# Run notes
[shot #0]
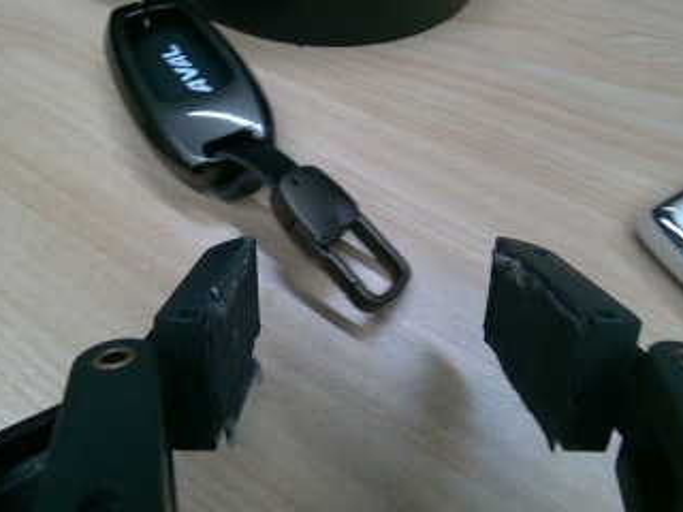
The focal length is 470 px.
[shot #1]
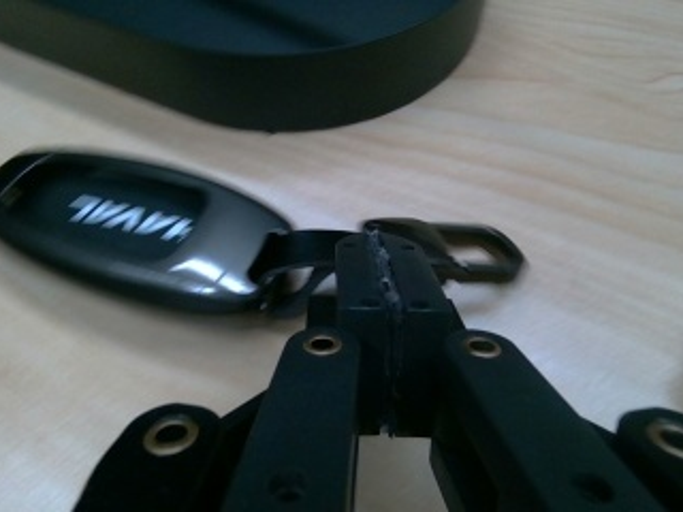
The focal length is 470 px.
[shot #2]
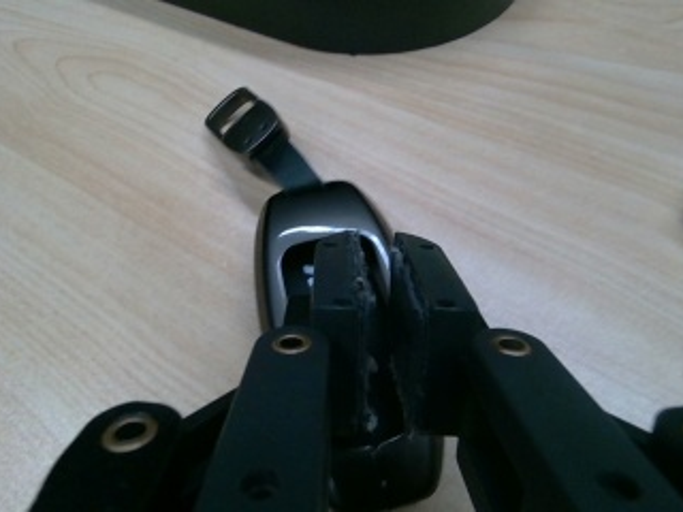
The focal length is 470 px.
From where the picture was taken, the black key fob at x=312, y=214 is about 11.3 cm away.
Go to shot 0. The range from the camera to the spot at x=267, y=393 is 11.1 cm.
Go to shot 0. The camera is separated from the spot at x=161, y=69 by 15.0 cm.
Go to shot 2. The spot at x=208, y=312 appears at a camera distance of 13.6 cm.
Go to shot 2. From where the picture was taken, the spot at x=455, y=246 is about 14.4 cm away.
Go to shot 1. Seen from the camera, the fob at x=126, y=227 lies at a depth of 11.7 cm.
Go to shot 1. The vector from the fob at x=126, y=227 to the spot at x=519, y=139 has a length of 12.0 cm.
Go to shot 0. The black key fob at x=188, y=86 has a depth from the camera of 14.6 cm.
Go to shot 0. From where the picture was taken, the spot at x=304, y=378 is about 11.3 cm away.
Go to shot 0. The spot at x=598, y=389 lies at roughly 7.0 cm from the camera.
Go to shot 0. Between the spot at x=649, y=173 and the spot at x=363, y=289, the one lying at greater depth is the spot at x=649, y=173.
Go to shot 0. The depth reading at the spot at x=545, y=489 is 10.3 cm.
